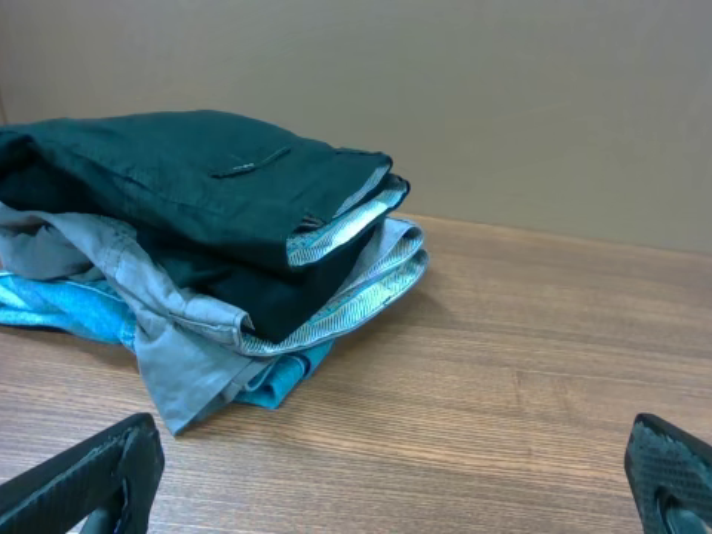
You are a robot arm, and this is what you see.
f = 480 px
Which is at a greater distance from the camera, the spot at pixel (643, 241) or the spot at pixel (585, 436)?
The spot at pixel (643, 241).

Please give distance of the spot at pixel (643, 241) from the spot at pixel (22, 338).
25.6 inches.

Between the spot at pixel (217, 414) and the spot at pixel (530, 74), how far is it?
17.9 inches.

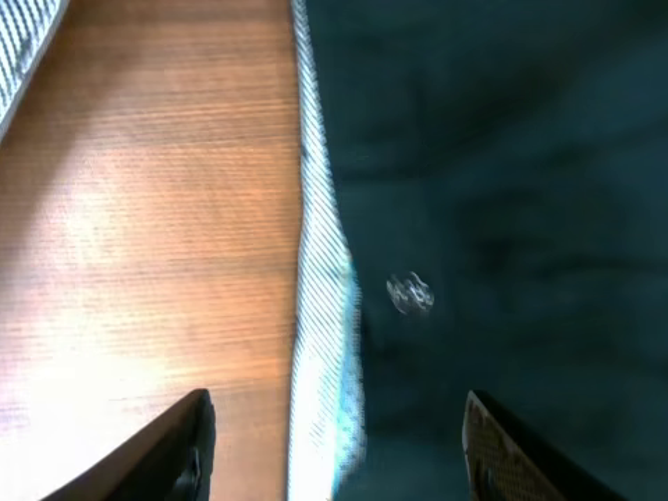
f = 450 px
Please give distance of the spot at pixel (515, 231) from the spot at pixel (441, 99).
2.6 inches.

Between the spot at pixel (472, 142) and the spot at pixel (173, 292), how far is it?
5.3 inches.

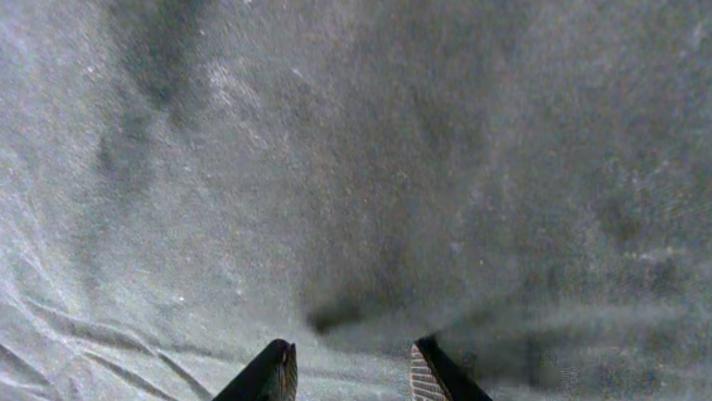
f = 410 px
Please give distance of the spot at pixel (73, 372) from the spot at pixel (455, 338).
6.8 inches.

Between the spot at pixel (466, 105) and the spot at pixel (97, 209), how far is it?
3.9 inches.

